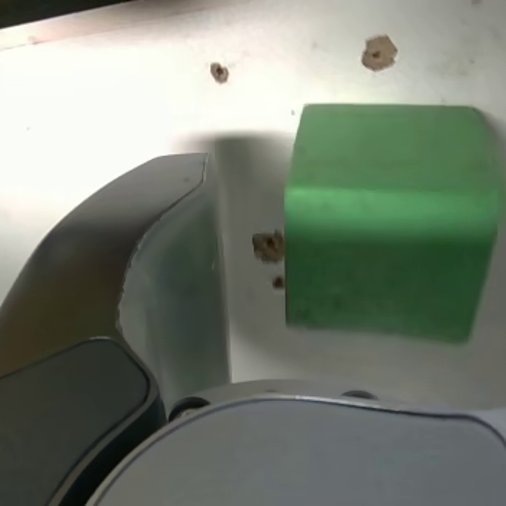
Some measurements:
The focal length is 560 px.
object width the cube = 3.9cm.
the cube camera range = 10.7cm.
